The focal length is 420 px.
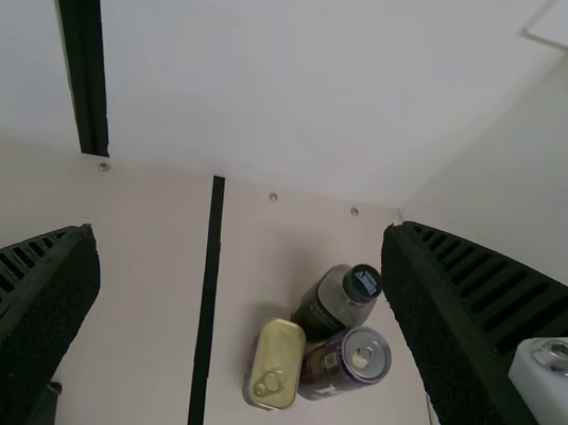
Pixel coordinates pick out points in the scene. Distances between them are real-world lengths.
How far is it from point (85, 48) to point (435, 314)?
472 millimetres

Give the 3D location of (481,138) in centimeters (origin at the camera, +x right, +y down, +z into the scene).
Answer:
(26.4, -10.0, 56.3)

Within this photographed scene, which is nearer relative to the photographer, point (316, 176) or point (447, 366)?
point (447, 366)

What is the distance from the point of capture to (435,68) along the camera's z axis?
46.7cm

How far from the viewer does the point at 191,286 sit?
21.68 inches

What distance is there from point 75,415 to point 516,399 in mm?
496

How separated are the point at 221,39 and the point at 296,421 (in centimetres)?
45.1

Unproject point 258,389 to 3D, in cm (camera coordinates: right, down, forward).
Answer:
(-2.9, 20.0, 47.1)

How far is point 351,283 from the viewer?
1.442 ft

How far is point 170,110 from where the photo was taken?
0.523 meters

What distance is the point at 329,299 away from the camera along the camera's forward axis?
0.465 meters

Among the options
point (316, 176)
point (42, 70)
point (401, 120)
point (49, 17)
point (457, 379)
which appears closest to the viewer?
point (457, 379)

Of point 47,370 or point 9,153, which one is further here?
point 9,153

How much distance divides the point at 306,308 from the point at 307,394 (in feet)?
0.351

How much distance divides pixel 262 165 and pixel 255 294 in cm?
19.0

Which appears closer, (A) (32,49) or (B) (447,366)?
(B) (447,366)

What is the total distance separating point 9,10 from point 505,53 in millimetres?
513

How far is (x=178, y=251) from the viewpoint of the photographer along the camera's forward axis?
569 mm

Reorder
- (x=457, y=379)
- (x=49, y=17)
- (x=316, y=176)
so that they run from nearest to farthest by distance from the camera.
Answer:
(x=457, y=379), (x=49, y=17), (x=316, y=176)

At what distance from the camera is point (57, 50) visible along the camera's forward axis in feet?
1.443

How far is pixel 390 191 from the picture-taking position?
688 millimetres

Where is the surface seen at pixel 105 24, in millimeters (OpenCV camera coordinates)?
(-181, -191, 413)

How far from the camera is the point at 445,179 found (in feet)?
2.055
